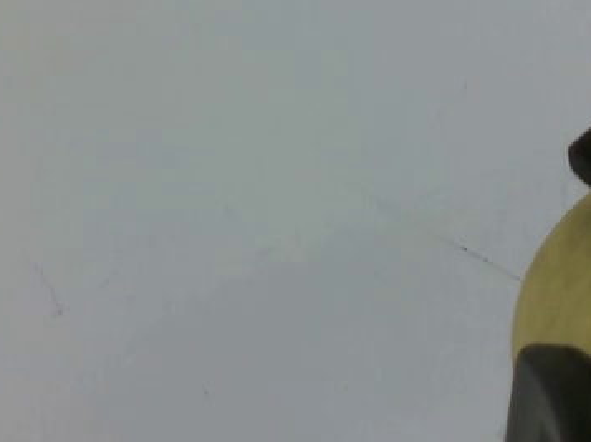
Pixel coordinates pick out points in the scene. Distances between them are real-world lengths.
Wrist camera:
Tell me the distance between the point at <270, 93> and the point at <442, 403>.
Answer: 191 mm
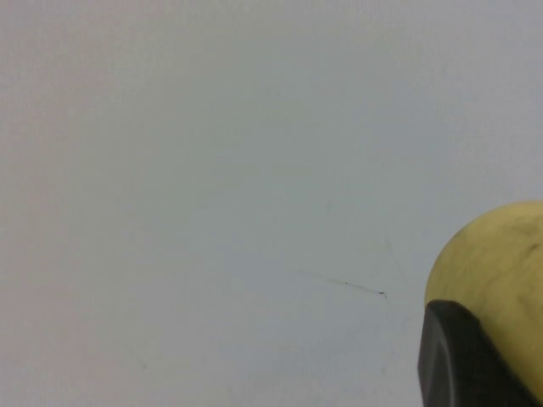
Tell me the distance between the point at <315, 239> and the point at <443, 105>.
Answer: 187 mm
